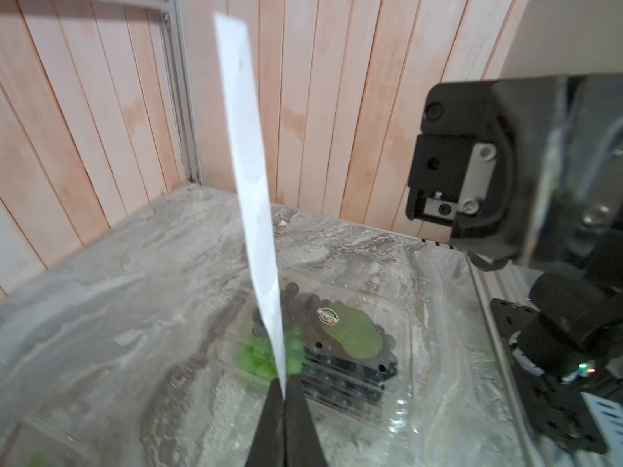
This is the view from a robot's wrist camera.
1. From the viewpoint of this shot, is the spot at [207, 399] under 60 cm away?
yes
